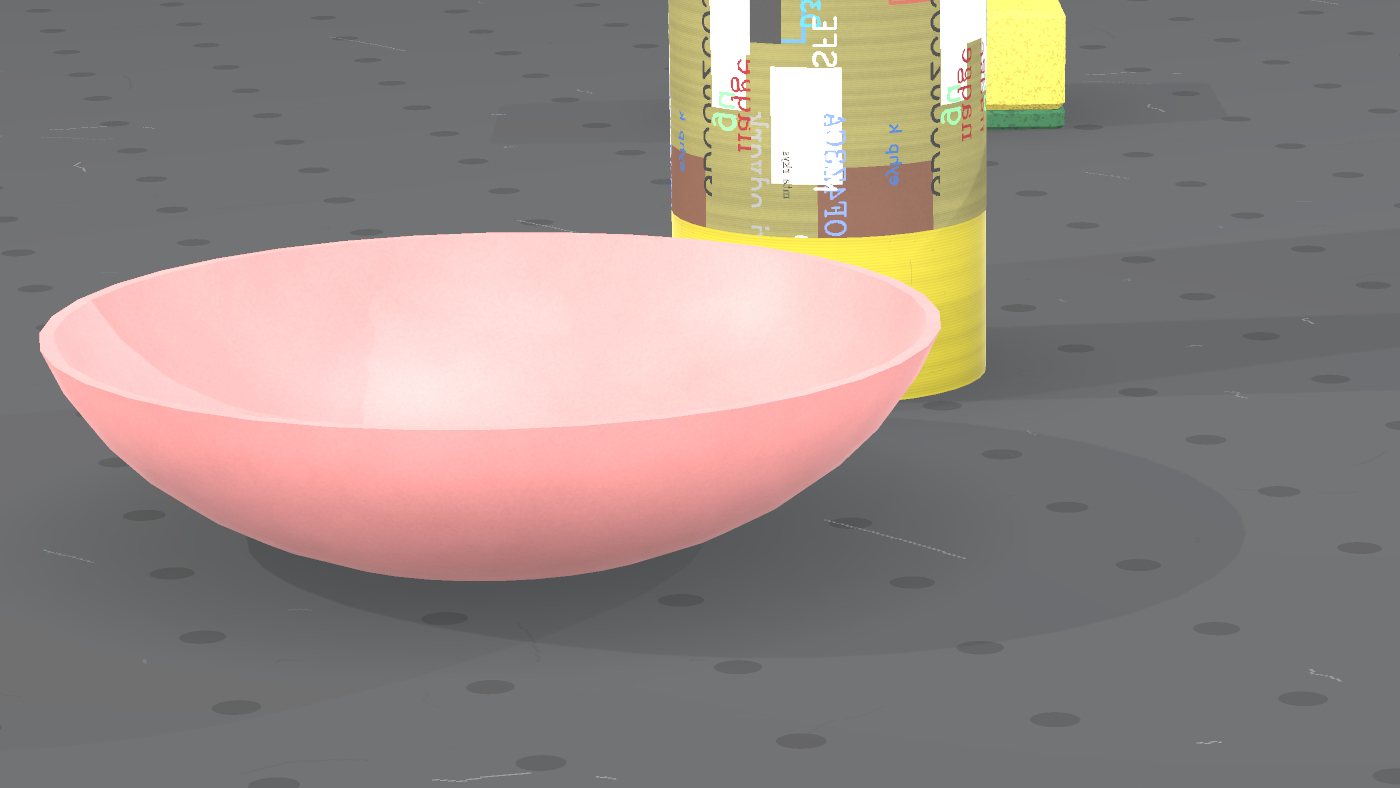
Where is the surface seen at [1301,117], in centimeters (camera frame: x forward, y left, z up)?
(148.0, -18.8, 8.6)

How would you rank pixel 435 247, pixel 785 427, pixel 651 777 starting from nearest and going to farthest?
pixel 651 777
pixel 785 427
pixel 435 247

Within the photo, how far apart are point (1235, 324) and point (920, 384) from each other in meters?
0.111

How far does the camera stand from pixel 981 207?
1.134m

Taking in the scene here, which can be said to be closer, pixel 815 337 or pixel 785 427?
pixel 785 427

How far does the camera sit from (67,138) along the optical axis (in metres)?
1.472

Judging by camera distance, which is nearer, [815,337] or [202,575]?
[202,575]

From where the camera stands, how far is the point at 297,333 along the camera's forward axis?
42.21 inches

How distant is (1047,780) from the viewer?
84.1cm

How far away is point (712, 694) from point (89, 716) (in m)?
0.117

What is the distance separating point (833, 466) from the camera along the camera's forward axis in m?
0.976

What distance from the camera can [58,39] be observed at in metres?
1.661

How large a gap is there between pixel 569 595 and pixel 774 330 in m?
0.123

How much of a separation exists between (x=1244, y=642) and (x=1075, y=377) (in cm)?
22.6

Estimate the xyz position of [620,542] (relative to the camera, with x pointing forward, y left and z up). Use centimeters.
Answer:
(94.8, 1.6, -3.0)

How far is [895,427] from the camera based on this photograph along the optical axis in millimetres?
1095

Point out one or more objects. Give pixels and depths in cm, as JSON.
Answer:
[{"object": "bowl", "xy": [491, 367], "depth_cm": 108.0}]

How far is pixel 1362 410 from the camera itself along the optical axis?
1106mm
